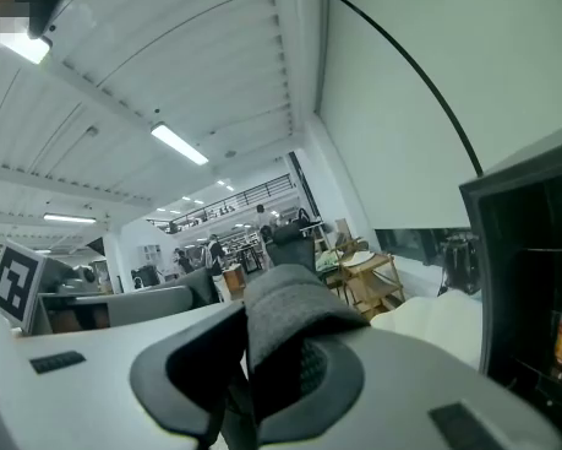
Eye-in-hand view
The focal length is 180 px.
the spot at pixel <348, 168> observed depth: 2.32 m
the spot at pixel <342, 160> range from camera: 2.38 m
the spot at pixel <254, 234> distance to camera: 4.45 m
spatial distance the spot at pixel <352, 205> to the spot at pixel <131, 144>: 3.06 m
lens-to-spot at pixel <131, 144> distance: 1.84 m
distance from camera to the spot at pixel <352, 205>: 2.37 m
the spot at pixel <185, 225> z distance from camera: 4.21 m
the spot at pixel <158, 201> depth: 3.67 m
